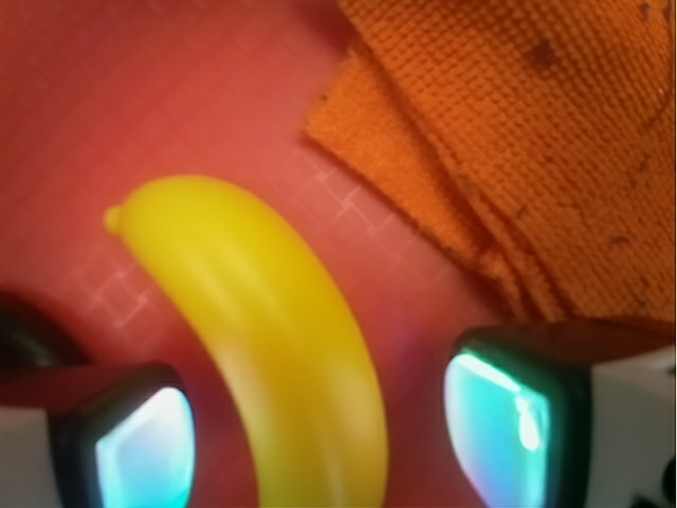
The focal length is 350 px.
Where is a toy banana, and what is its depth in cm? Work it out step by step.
Location: (264, 338)
Endpoints: (219, 368), (344, 300)
Apparent span = sqrt((344 - 219)^2 + (368 - 300)^2) = 142 px
True span ≈ 2.4 cm
Distance = focal length * true span / apparent span = 350 * 2.4 / 142 = 5.9 cm
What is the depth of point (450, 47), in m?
0.06
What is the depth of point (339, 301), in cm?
6.0
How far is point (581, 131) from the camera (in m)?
0.06
